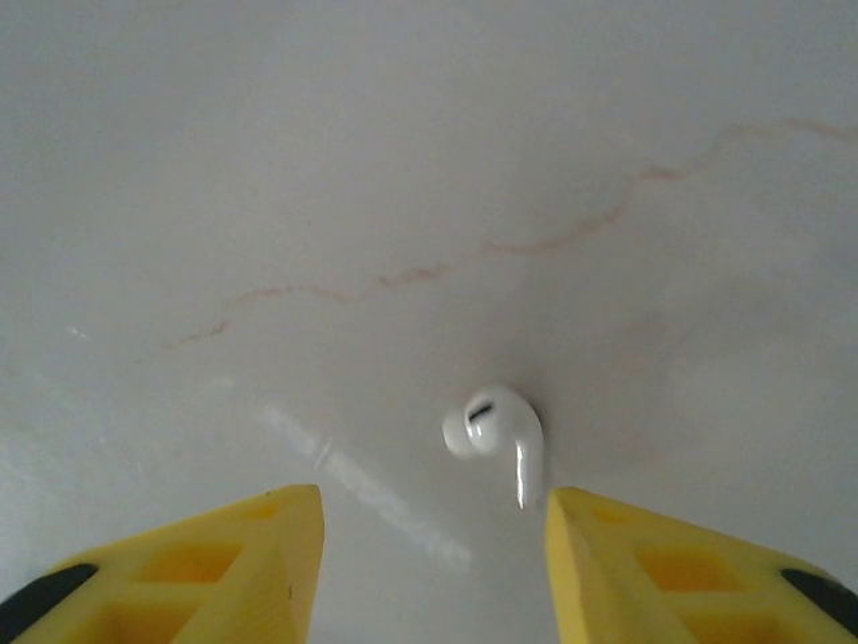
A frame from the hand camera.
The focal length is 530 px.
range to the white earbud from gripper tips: 1.8 inches
